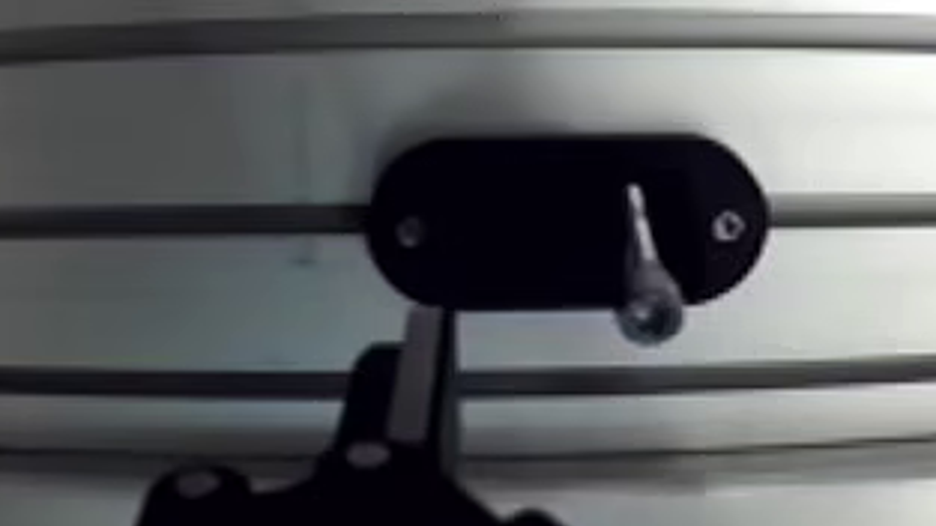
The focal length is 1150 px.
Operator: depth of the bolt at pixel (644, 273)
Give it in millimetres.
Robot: Around 262 millimetres.
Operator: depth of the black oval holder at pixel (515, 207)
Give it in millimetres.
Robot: Around 288 millimetres.
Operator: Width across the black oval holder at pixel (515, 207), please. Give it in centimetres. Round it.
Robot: Around 4 centimetres.
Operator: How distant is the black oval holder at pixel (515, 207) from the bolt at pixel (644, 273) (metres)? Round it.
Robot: Around 0.04 metres.
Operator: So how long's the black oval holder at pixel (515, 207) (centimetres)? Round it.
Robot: Around 11 centimetres.
